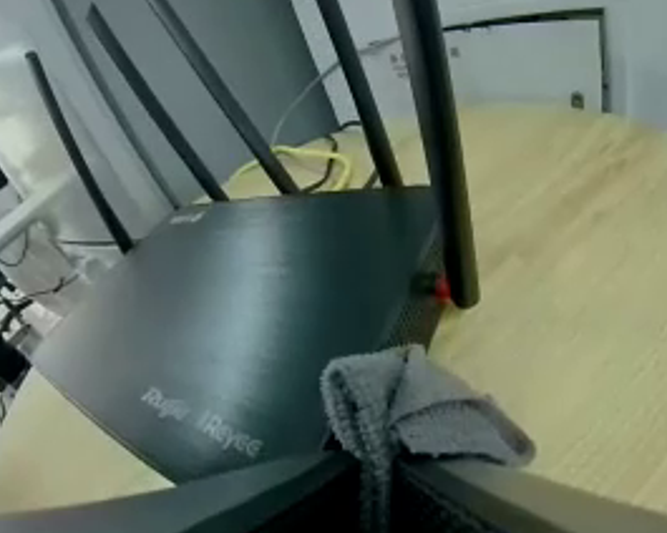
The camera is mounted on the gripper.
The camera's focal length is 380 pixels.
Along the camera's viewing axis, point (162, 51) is 48 centimetres out.
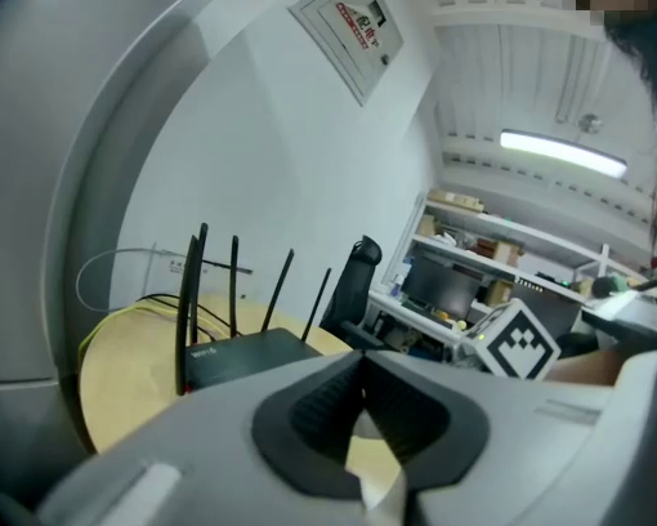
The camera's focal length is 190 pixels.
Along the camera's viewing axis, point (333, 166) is 70 centimetres out.
